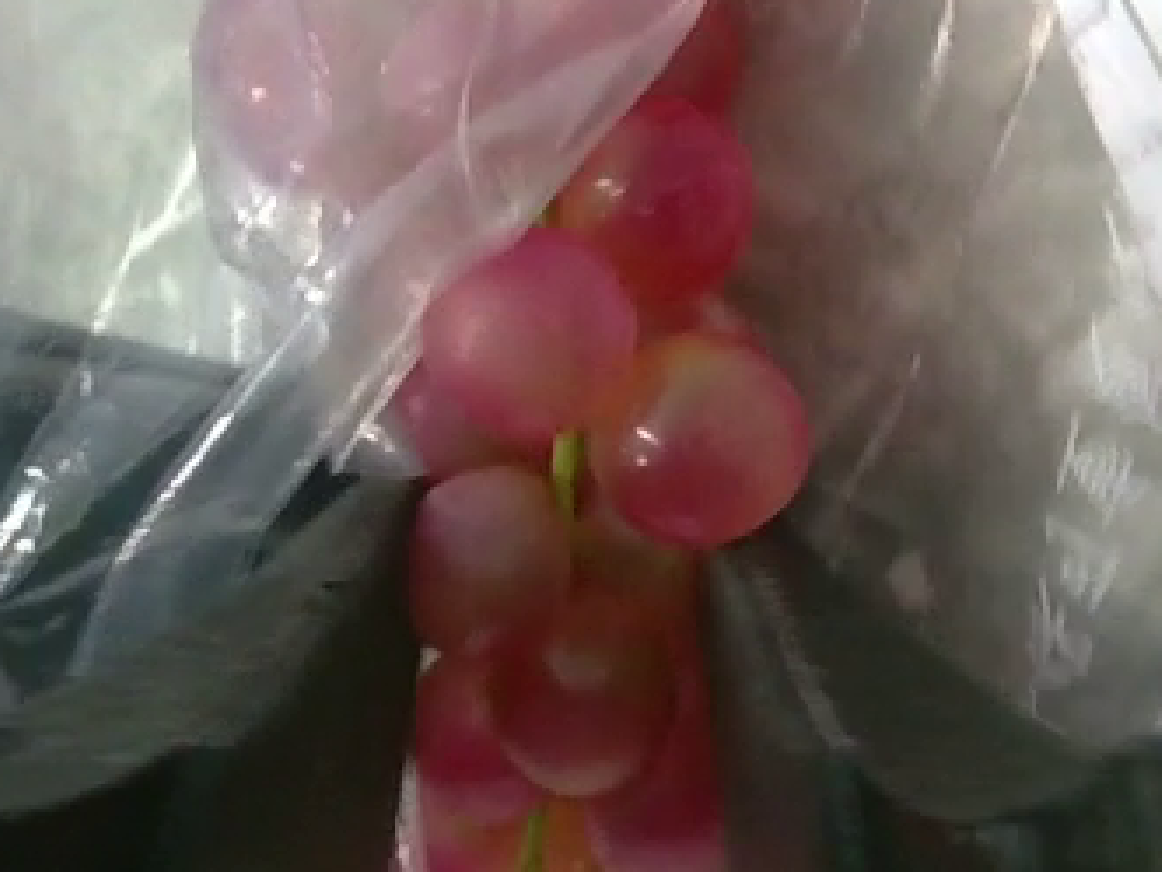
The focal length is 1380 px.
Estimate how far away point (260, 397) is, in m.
0.15
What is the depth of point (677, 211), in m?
0.13
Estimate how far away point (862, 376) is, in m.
0.14
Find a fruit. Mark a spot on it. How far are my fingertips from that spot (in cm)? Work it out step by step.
Where the fingertips would meet: at (562, 503), depth ≈ 14.9 cm
Fruit: at (705, 436), depth ≈ 12.1 cm
Forward = object depth − fingertip depth = 12.1 − 14.9 = -2.8 cm
Right of the fingertips ≈ 1.3 cm
Down from the fingertips ≈ -0.9 cm
Distance = √(forward² + right² + down²) = √((-2.8)² + 1.3² + (-0.9)²) = 3.2 cm
